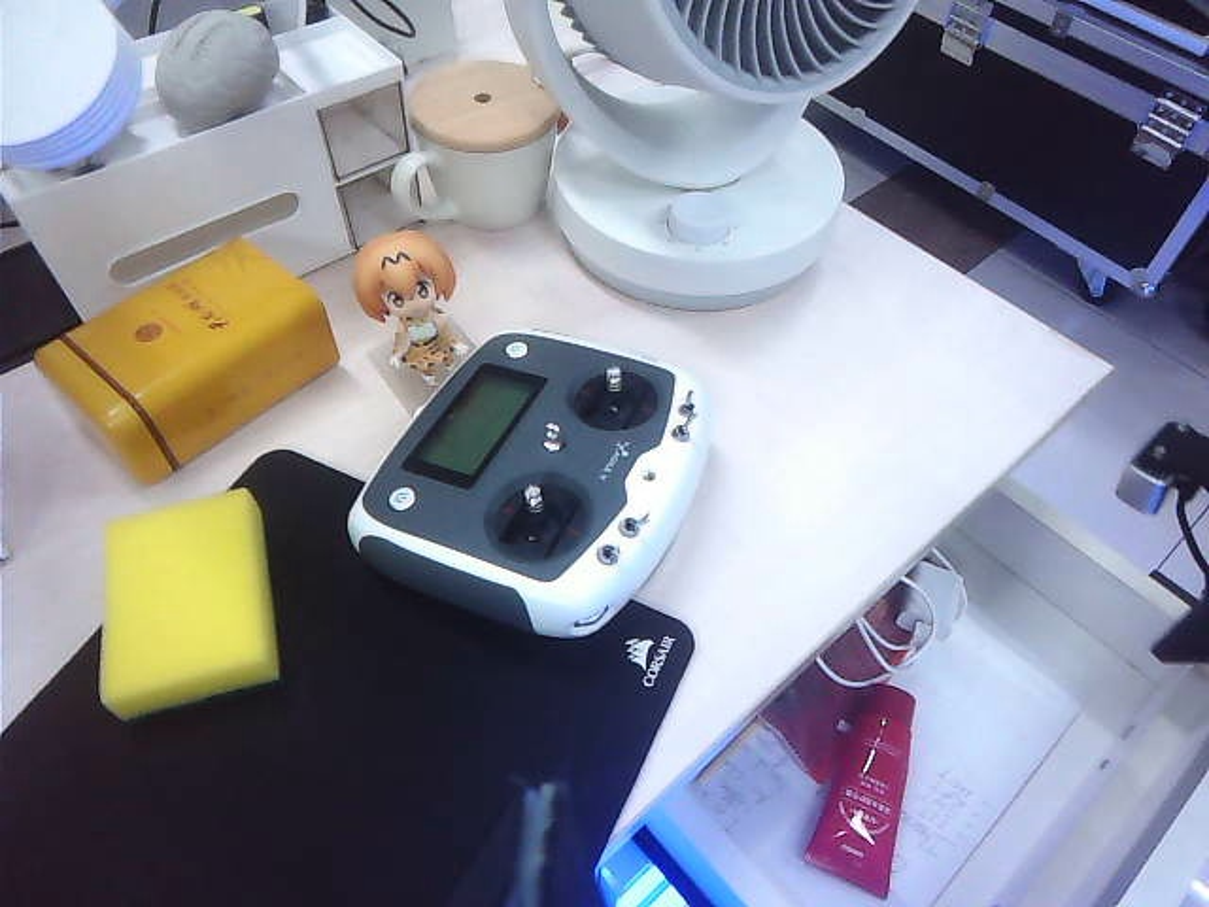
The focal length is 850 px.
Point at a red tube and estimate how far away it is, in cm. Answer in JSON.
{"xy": [864, 788], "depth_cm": 54.0}
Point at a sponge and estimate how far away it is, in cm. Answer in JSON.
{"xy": [184, 601], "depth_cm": 40.6}
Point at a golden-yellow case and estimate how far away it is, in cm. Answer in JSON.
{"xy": [187, 352], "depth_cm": 46.8}
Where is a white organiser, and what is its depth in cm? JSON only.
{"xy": [187, 169], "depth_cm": 49.2}
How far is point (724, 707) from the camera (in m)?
0.42
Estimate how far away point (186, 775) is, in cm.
38.8
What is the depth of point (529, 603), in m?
0.40
